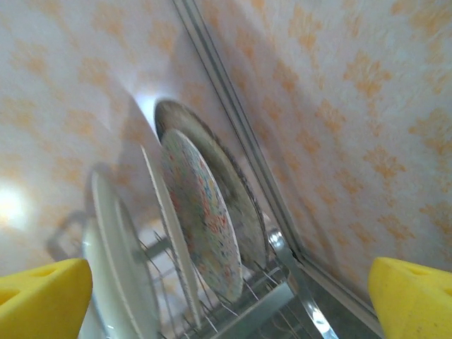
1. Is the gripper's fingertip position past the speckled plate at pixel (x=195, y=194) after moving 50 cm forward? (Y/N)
Y.
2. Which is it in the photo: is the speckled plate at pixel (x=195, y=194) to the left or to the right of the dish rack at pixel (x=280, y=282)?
Left.
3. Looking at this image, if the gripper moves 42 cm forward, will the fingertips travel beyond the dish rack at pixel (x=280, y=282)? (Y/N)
Y.
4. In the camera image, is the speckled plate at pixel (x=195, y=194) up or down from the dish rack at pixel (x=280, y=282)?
Up.
